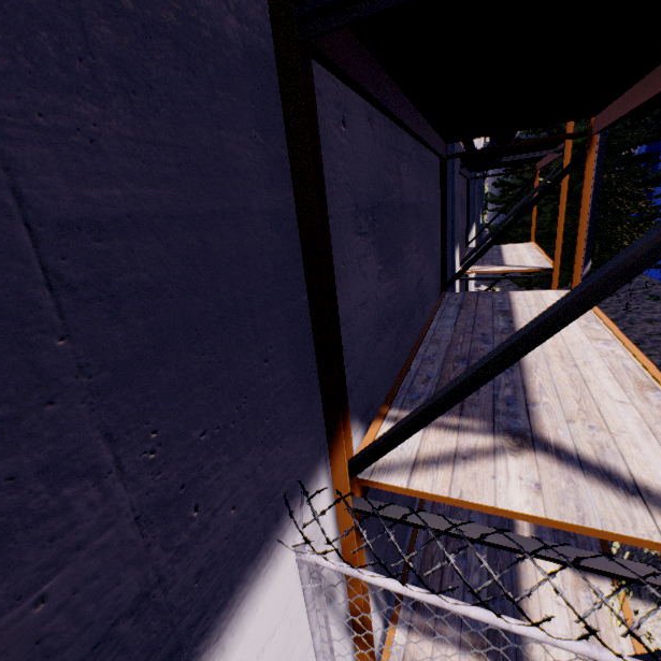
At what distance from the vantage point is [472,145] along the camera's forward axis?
9446 millimetres

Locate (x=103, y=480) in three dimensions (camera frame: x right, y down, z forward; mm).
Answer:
(-498, 331, 757)

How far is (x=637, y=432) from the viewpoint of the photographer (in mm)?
1950

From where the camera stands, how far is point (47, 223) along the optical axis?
652 mm

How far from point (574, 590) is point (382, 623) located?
1746 mm

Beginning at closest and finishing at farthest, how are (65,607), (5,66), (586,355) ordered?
(5,66)
(65,607)
(586,355)

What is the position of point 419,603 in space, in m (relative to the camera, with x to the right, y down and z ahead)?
(0.81, 2.47, 3.08)

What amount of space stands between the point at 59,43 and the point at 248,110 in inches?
23.4

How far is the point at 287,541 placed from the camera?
148cm

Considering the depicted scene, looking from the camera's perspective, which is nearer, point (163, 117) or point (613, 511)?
point (163, 117)

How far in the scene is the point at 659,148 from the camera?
1431 centimetres

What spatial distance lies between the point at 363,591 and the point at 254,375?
1796 mm

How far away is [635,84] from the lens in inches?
118

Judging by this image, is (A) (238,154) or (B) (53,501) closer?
(B) (53,501)

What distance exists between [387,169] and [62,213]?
8.18 ft

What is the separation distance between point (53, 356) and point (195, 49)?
2.91ft

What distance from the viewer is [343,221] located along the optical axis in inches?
76.5

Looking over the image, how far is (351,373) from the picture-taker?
2.14 m

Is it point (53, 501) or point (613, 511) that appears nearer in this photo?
point (53, 501)

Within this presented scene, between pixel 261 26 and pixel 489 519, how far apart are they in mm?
4577

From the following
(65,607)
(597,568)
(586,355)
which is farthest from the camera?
(586,355)

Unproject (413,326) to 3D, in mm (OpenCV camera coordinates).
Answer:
(932, -47, 3854)

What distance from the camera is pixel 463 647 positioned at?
2732mm
